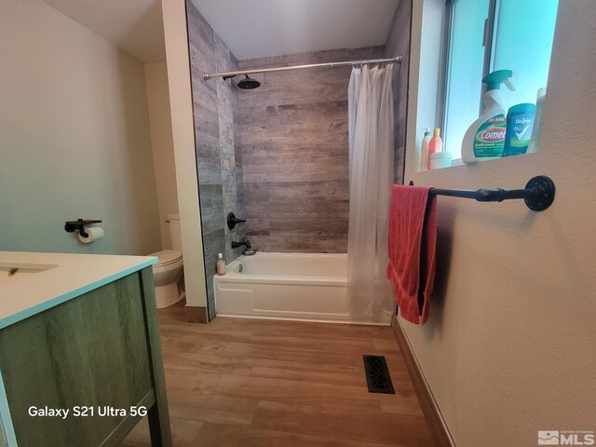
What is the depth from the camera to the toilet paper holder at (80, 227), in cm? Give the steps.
Opposite edges: (66, 221), (100, 223)
True size parallel to the image plane ≈ 27.0 cm
Size in the image = √((100 − 66)² + (223 − 221)²) = 34 px
Focal length ≈ 230 px
Distance = focal length × true size / size in the image = 230 × 27.0 / 34 = 182.6 cm
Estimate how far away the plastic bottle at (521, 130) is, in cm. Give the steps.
Opposite edges: (522, 103), (516, 155)
True size parallel to the image plane ≈ 13.6 cm
Size in the image = √((522 − 516)² + (155 − 103)²) = 52 px
Distance = focal length × true size / size in the image = 230 × 13.6 / 52 = 60.2 cm
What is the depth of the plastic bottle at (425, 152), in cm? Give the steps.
Opposite edges: (427, 128), (422, 170)
True size parallel to the image plane ≈ 22.9 cm
Size in the image = √((427 − 422)² + (170 − 128)²) = 42 px
Distance = focal length × true size / size in the image = 230 × 22.9 / 42 = 125.4 cm
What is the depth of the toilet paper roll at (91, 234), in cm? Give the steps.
Opposite edges: (78, 238), (103, 229)
True size parallel to the image plane ≈ 21.6 cm
Size in the image = √((103 − 78)² + (238 − 229)²) = 27 px
Distance = focal length × true size / size in the image = 230 × 21.6 / 27 = 184.0 cm
